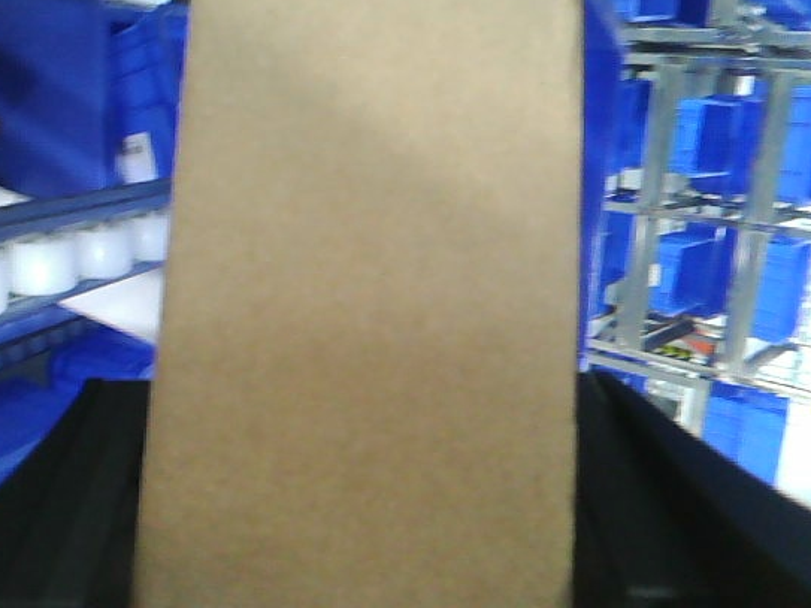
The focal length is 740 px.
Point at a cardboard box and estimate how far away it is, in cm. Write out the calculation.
Position in the image: (368, 251)
Edges: (172, 244), (578, 254)
Apparent size = √((578 − 172)² + (254 − 244)²) = 406 px
Real size ≈ 5.0 cm
Distance = focal length × real size / apparent size = 740 × 5.0 / 406 = 9.1 cm
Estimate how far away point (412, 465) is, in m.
0.09
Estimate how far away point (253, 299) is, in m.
0.09
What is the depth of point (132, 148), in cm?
87.5
